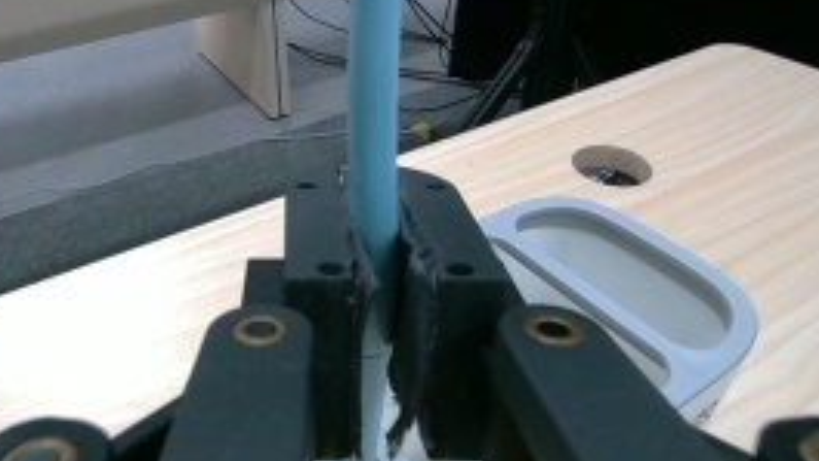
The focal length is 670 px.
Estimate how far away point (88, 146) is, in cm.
178.9
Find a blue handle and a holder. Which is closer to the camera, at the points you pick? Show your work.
Blue handle: pixel (375, 38), depth ≈ 8.6 cm
Holder: pixel (647, 298), depth ≈ 20.0 cm
Compare the depths: 8.6 < 20.0
Closer: blue handle
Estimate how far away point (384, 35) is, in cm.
8.6
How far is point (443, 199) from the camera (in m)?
0.102
